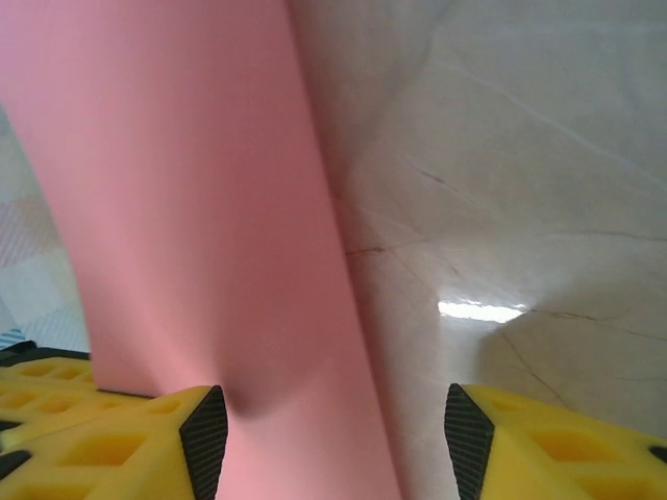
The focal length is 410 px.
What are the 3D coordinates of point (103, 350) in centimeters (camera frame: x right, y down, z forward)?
(-7.4, 3.3, 13.4)

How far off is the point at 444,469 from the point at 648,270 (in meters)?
0.08

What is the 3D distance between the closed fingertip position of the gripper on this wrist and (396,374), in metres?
0.03

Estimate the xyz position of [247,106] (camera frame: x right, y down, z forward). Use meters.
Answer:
(-0.019, -0.035, 0.098)

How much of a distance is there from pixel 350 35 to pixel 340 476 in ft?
0.42

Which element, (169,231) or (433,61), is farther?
(169,231)

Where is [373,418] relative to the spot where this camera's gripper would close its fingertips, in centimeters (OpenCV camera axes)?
(1.2, 1.6, 3.2)

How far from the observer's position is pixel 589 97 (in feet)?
0.20

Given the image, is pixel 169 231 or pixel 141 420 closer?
pixel 141 420

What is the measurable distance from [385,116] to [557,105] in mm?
31

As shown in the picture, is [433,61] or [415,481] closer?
[433,61]

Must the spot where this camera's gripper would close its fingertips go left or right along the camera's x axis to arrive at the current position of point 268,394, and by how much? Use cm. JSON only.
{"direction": "left", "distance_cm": 2.0}

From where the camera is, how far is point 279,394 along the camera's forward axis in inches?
4.91

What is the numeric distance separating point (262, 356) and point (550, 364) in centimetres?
7.6

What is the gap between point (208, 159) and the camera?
0.11 m

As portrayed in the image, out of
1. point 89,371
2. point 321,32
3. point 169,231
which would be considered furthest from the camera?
point 89,371

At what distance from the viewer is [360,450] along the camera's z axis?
0.420 ft

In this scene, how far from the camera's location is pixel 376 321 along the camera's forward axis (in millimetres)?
109

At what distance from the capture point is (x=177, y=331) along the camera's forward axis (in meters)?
0.13

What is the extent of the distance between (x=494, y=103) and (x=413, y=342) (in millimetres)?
60

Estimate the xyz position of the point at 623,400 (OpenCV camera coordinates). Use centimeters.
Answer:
(5.6, 2.8, 7.6)

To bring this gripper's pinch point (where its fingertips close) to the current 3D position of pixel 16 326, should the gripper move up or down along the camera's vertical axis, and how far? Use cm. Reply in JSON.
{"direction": "down", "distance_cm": 7.1}

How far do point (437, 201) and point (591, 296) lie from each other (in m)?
0.03

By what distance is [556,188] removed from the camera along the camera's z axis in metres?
0.07

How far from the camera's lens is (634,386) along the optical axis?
0.07m

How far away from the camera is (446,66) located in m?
0.07

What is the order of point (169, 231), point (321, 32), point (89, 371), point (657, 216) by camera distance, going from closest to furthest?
point (657, 216)
point (321, 32)
point (169, 231)
point (89, 371)
